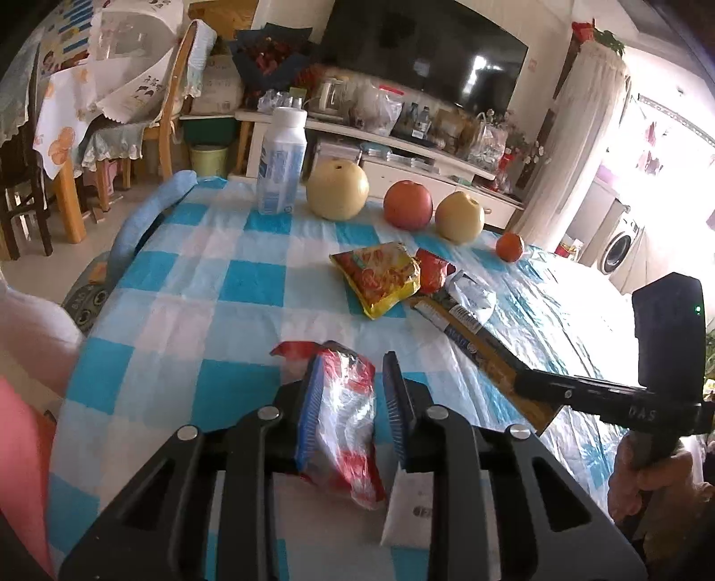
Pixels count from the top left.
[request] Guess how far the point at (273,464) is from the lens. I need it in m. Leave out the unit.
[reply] 0.064
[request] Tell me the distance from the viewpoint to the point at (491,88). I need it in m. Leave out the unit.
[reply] 1.198
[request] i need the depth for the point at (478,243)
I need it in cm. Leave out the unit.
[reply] 43.9
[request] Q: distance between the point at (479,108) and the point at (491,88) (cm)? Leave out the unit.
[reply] 17.3
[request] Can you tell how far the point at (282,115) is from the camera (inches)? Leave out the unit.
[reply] 9.9
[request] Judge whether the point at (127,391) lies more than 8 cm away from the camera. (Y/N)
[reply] Y
